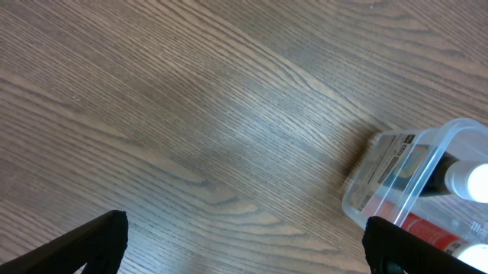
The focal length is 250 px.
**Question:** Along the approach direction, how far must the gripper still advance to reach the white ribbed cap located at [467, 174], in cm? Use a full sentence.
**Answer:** The fingertips would come level with the white ribbed cap located at [467, 174] after a forward move of 8.0 cm.

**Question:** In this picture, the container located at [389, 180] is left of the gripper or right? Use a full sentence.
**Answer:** For alignment with the container located at [389, 180], the direction of travel is right.

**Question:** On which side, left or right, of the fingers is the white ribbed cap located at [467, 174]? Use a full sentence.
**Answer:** The lateral correction needed for the white ribbed cap located at [467, 174] is to the right.

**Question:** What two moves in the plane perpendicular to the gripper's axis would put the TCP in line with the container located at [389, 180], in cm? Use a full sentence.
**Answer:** The alignment correction needed for the container located at [389, 180] in gripper coordinates is 13.1 cm right and 6.0 cm down.

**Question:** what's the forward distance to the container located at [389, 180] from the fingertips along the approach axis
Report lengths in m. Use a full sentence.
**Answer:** The axial distance from the jaws to the container located at [389, 180] is 0.113 m.

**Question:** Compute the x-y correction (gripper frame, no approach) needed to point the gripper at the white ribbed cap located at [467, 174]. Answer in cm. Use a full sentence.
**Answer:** In the end effector's frame, pointing the fingers straight at the white ribbed cap located at [467, 174] calls for a shift of 16.5 cm right and 3.2 cm down.

